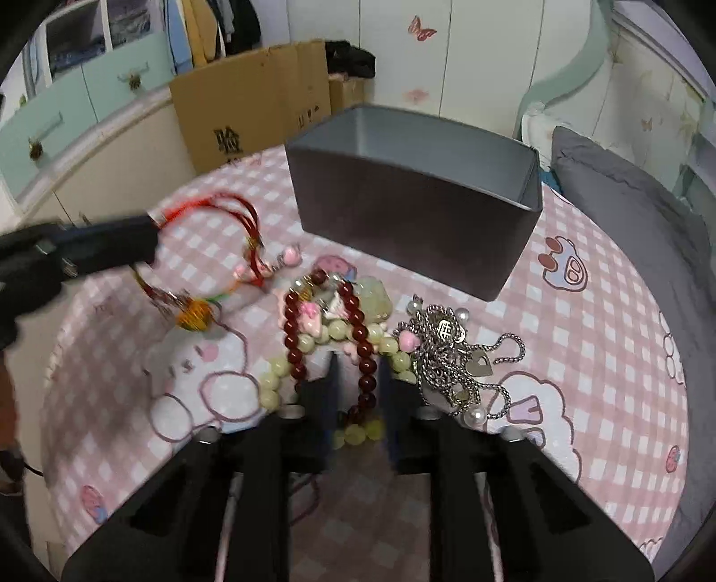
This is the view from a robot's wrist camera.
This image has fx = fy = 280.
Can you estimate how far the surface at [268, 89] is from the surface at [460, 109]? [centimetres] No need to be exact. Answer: 92 centimetres
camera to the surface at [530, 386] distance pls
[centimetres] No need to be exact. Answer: 12 centimetres
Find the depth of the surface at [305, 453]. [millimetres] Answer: 65 millimetres
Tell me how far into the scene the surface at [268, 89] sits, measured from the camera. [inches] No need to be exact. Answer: 22 inches
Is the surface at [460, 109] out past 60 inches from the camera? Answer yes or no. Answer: no
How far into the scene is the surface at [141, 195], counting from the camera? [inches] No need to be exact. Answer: 26 inches
